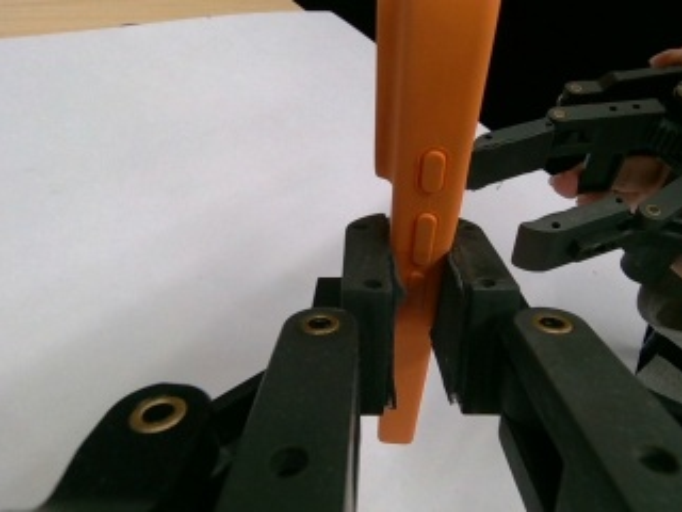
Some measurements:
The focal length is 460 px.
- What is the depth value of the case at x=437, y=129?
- approximately 7.7 centimeters
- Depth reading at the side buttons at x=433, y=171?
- approximately 8.1 centimeters
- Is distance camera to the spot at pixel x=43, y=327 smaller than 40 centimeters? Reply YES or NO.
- YES
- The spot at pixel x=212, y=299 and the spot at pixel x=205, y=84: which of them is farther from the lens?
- the spot at pixel x=205, y=84
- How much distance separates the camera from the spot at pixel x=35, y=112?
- approximately 30.9 centimeters
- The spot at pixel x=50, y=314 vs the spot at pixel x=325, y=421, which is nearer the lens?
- the spot at pixel x=325, y=421
